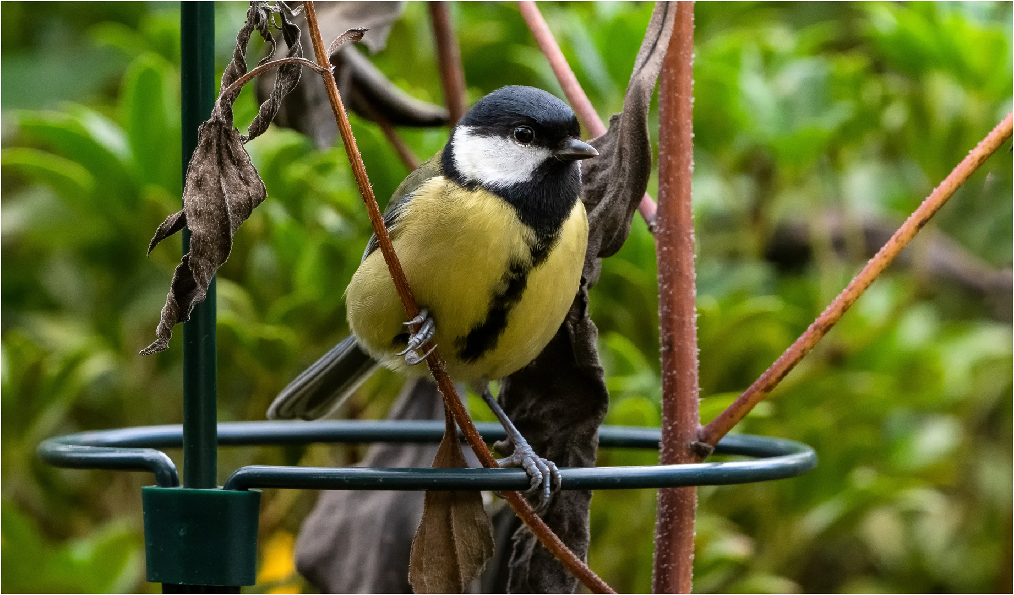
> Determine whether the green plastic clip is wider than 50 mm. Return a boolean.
False
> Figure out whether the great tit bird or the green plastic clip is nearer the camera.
The green plastic clip.
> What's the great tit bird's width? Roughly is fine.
Roughly 52 mm.
